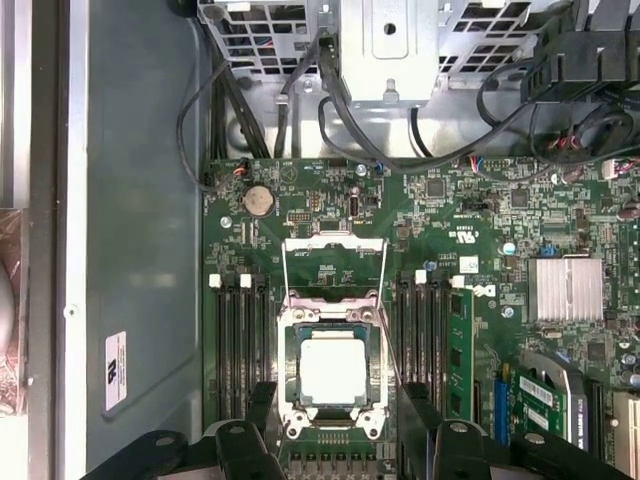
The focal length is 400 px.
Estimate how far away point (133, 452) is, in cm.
9.9
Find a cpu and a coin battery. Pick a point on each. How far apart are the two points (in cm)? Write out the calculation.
Cpu: pixel (332, 369), depth ≈ 26.6 cm
Coin battery: pixel (260, 200), depth ≈ 27.2 cm
Gap in the image plane ≈ 12.4 cm
Depth gap = 27.2 - 26.6 = 0.6 cm
Straight-line distance = √(gap in the image plane² + depth gap²) = √(12.4² + 0.6²) = 12.4 cm
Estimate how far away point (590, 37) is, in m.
0.200
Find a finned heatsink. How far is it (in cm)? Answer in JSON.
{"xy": [566, 291], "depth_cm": 26.0}
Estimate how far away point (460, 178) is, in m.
0.275
